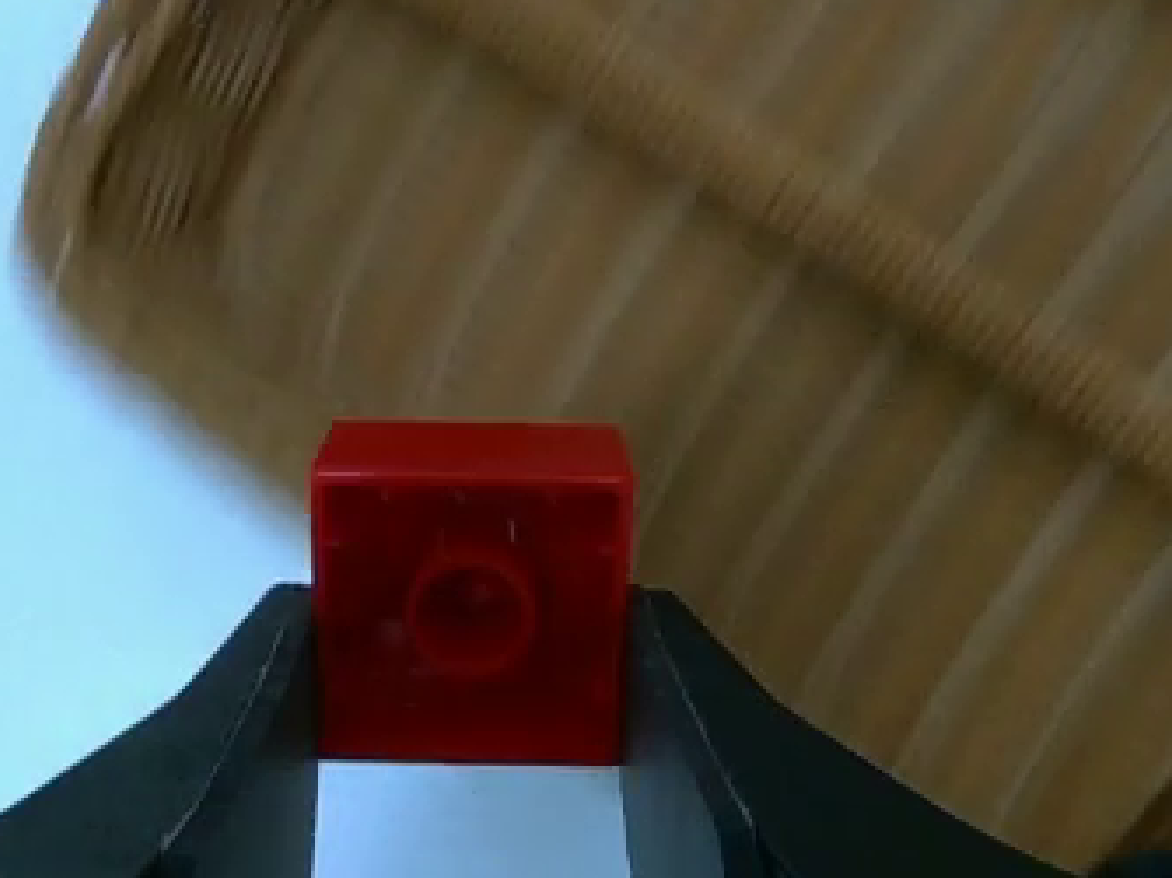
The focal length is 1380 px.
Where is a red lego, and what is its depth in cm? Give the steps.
Position in the image: (477, 543)
Edges: (472, 425), (472, 760)
Apparent size = 760 - 425 = 335 px
Physical size ≈ 3.5 cm
Depth = focal length × physical size / apparent size = 1380 × 3.5 / 335 = 14.4 cm
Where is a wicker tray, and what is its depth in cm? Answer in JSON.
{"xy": [694, 1], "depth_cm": 29.9}
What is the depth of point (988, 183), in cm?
28.6
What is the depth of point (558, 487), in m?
0.133
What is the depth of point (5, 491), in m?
0.356
